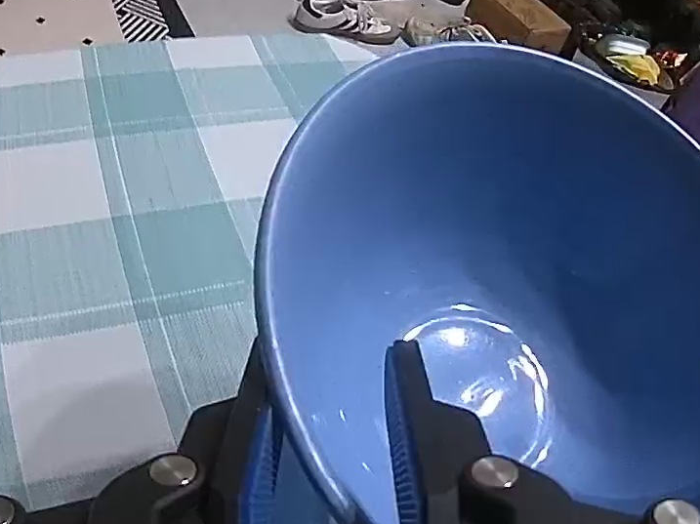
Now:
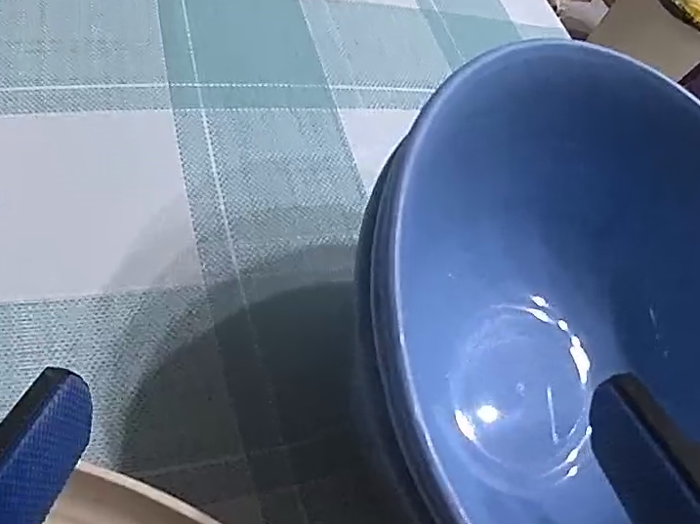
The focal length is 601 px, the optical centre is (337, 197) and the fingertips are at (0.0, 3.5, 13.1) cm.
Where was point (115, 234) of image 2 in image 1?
[107, 420]
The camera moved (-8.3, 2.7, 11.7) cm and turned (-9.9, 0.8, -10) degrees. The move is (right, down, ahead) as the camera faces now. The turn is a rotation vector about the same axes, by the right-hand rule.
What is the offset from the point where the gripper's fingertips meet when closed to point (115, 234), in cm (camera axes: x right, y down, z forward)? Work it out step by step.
In image 1: (107, 420)
Lens distortion: too large to triangulate
Estimated depth ≈ 20.0 cm
Right of the camera ≈ -7.8 cm
Down from the camera ≈ 1.3 cm
From the fingertips = (right, down, depth) − fingertips = (-7.8, 1.3, 20.0) − (0.0, 3.5, 13.1) = (-7.8, -2.2, 6.9) cm
Between the fingers? no
